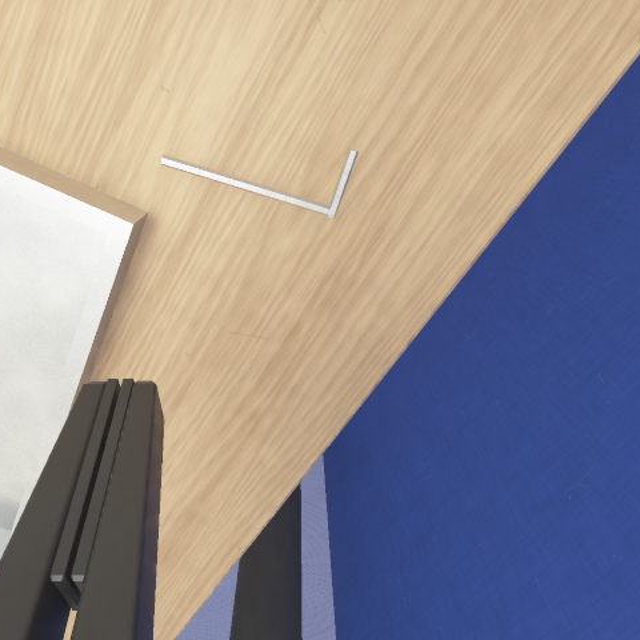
What is the projected distance from the fingertips to the hex key along the approach direction?
3.9 in
What is the projected distance from the fingertips to the spot at pixel [36, 78] along the approach direction?
4.6 in
What is the projected distance from the fingertips to the spot at pixel [296, 310] along the approach direction?
3.4 in
What is the projected distance from the fingertips to the spot at pixel [560, 6] along the approach direction?
4.5 in
quick check: the spot at pixel [296, 310] left or right of the tool tip
Right
